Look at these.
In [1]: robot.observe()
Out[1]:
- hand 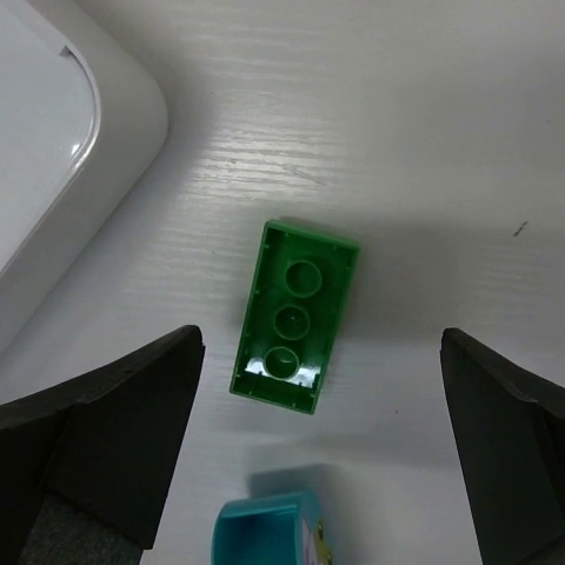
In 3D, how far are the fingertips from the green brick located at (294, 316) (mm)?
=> 15 mm
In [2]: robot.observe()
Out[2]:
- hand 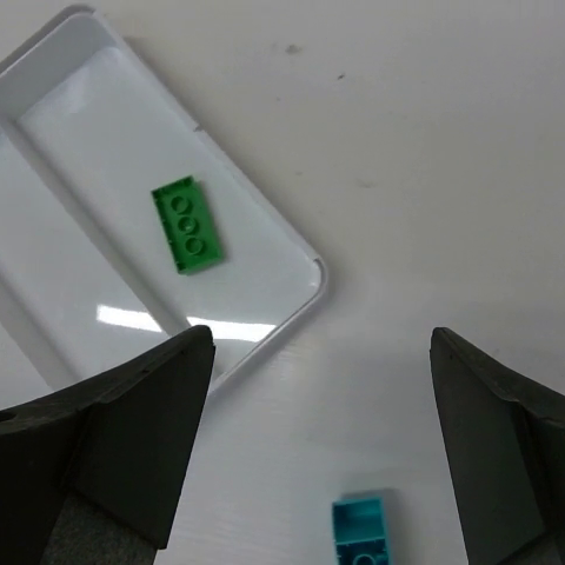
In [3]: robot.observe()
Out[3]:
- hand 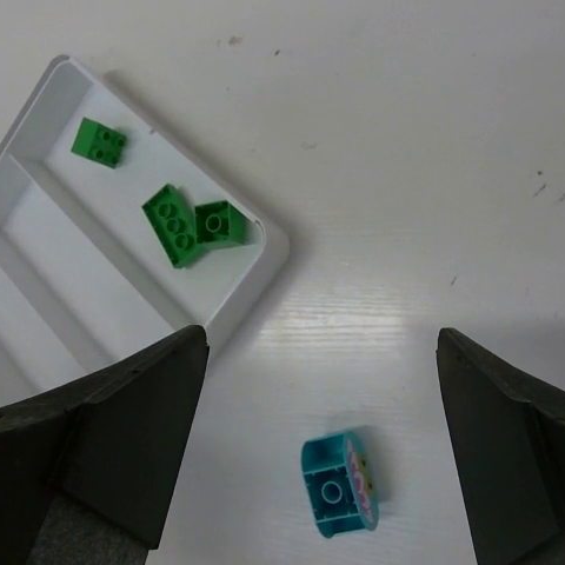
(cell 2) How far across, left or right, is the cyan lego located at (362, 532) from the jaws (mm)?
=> 21 mm right
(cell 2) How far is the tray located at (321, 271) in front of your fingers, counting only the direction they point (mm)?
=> 128 mm
